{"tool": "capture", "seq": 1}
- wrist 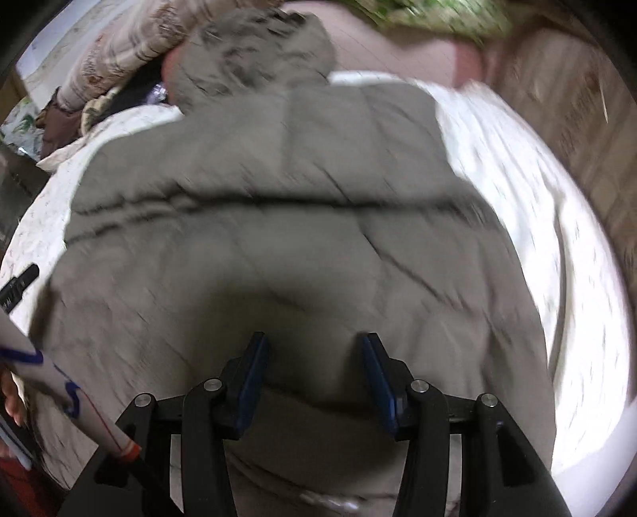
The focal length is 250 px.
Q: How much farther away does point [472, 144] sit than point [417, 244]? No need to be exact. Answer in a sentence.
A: The gap is 10 cm.
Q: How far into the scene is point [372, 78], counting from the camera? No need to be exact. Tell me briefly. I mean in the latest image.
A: About 36 cm from the camera.
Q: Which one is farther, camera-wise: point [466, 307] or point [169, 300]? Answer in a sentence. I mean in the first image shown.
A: Point [169, 300] lies farther out.
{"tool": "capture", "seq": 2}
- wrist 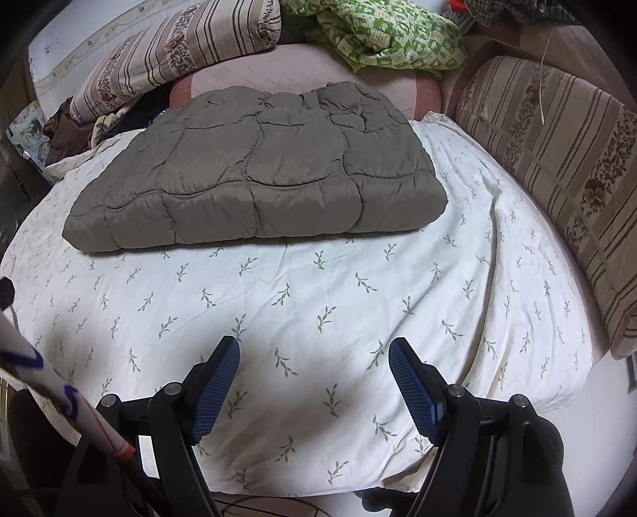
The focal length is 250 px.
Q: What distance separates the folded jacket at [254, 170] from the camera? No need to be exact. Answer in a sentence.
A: The depth is 22 cm.
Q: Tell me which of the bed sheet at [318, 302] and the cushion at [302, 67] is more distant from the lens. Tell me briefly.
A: Farther: the cushion
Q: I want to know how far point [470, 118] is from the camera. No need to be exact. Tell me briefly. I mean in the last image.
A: 47 cm.
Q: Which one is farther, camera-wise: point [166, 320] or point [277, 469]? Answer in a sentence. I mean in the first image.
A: My answer is point [166, 320].
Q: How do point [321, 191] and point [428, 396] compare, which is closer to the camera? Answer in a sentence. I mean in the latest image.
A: Point [428, 396] sits closer.
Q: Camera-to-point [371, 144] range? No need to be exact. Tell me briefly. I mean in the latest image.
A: About 24 cm.
